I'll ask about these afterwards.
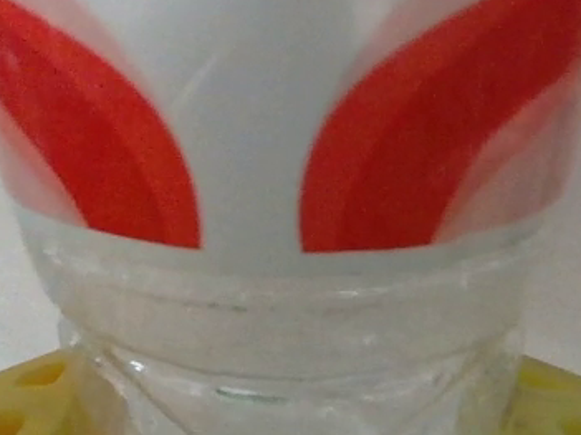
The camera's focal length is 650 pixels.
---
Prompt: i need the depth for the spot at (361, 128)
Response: 67 mm

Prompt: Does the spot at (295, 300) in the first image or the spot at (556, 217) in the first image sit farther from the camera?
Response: the spot at (556, 217) in the first image

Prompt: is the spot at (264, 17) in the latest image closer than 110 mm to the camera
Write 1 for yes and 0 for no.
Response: 1

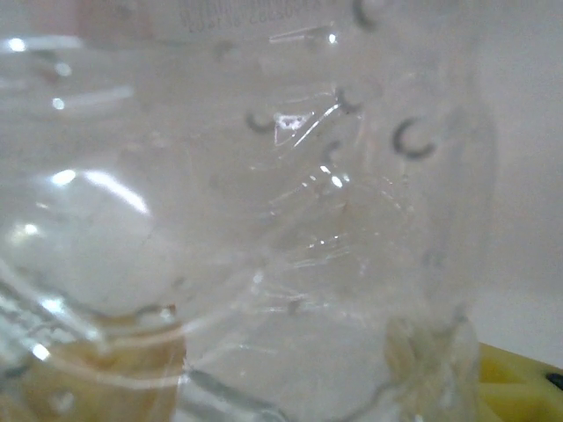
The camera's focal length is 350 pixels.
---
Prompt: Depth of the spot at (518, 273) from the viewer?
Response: 167 mm

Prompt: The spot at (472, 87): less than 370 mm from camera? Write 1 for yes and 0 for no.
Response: 1

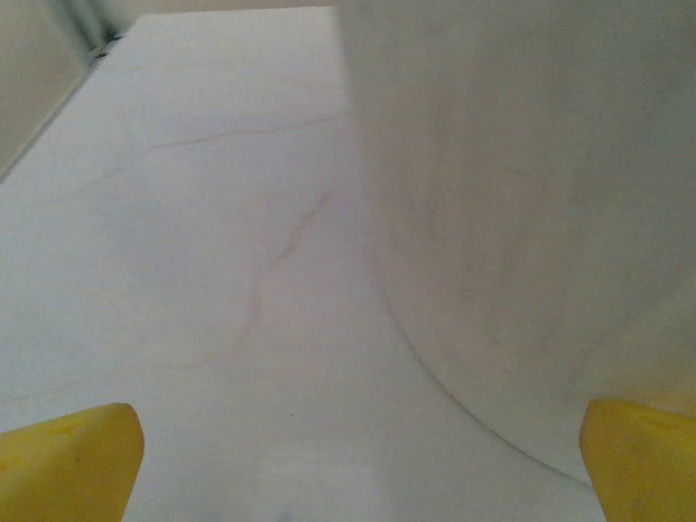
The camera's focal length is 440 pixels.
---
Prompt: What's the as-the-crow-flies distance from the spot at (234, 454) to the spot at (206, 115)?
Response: 214 mm

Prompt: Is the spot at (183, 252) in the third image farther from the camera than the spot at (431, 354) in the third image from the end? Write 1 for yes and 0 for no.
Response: 1

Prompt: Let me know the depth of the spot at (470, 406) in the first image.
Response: 84 mm

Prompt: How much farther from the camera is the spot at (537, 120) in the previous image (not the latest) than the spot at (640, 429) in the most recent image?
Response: 81 mm

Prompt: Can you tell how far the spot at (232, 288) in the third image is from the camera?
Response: 201 mm

